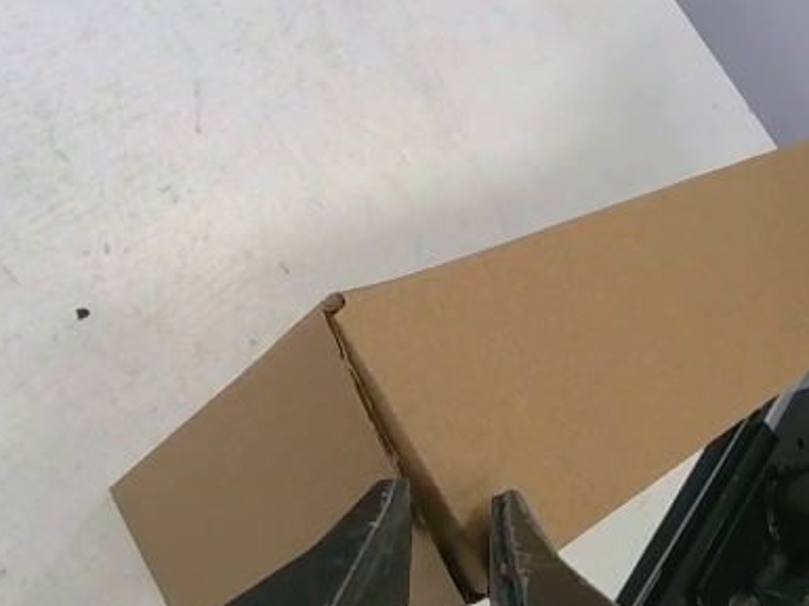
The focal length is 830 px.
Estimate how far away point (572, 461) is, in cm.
16.2
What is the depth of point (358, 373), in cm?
14.6
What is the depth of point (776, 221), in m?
0.23
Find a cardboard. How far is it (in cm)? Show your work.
Location: (553, 365)
Opposite edges: (473, 258), (617, 505)
Apparent size = √((617 − 473)² + (505 − 258)²) = 286 px
Physical size ≈ 5.7 cm
Depth = focal length × physical size ÷ apparent size = 830 × 5.7 ÷ 286 = 16.5 cm
